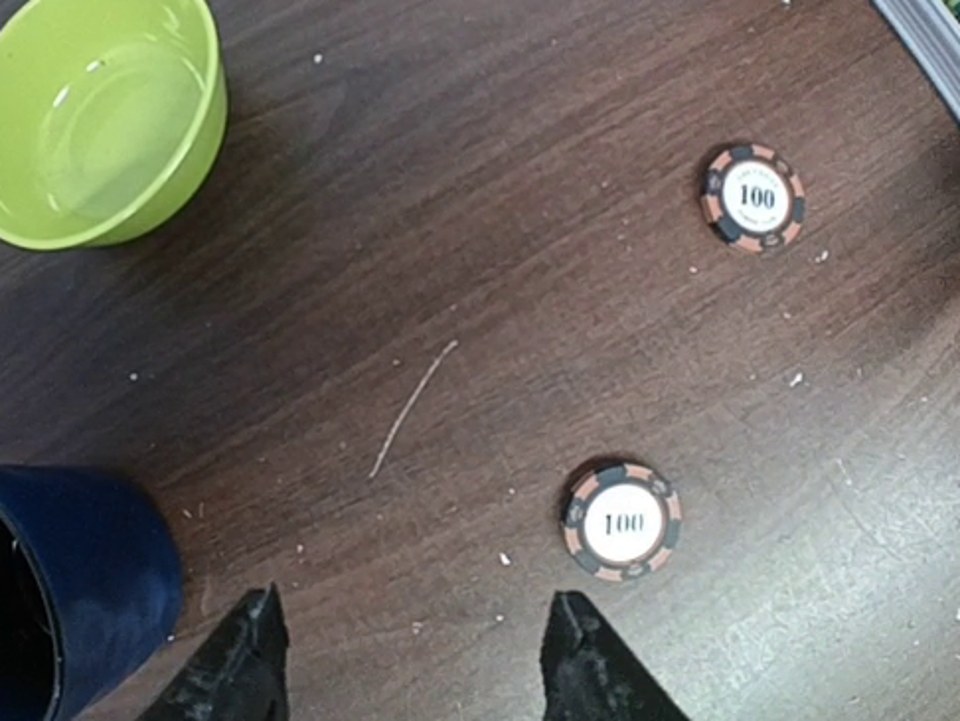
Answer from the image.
Query: tell me up or down in the wrist image to point at the green bowl seen at x=93, y=117
A. down B. up
Result: B
Query: What is the distance that the fingertips are from the dark blue cylindrical mug seen at x=22, y=587?
A. 21.1 centimetres B. 42.0 centimetres
Result: A
Query: Should you shift left or right to be lined up with the green bowl seen at x=93, y=117?
A. right B. left
Result: B
